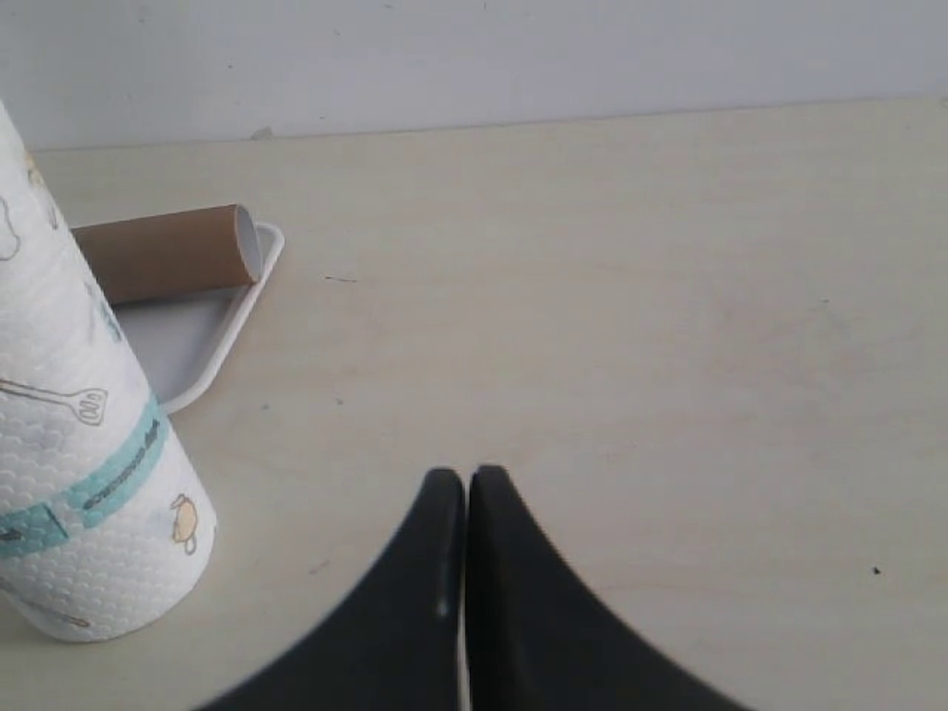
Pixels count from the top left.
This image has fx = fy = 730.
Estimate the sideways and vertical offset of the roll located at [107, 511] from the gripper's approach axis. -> Left by 12 cm, then down by 8 cm
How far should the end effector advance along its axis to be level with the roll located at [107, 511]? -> ~12 cm
